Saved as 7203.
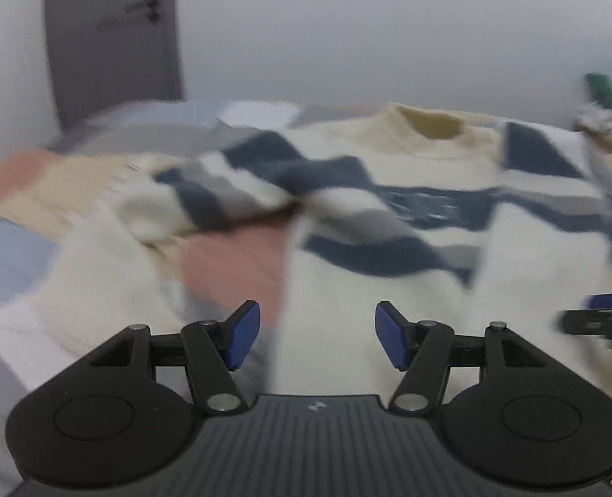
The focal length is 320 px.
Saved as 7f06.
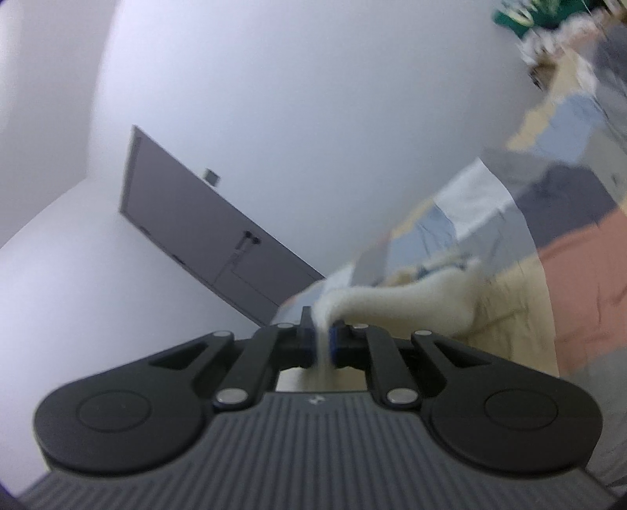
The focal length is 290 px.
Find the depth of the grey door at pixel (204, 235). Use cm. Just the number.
198.7
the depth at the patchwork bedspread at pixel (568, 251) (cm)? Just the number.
30.3
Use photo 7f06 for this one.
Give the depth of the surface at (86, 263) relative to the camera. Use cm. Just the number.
181.5
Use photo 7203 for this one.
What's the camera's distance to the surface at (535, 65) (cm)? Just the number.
83.9
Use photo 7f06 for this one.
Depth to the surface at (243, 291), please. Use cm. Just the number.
226.0
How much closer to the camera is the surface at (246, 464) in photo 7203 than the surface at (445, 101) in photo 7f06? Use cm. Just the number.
101.7
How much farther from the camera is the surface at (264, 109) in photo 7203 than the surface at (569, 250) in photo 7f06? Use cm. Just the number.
37.5
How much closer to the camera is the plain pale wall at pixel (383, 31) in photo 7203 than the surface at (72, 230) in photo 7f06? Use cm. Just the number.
88.8
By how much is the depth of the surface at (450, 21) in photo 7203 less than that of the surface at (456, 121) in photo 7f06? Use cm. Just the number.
25.9
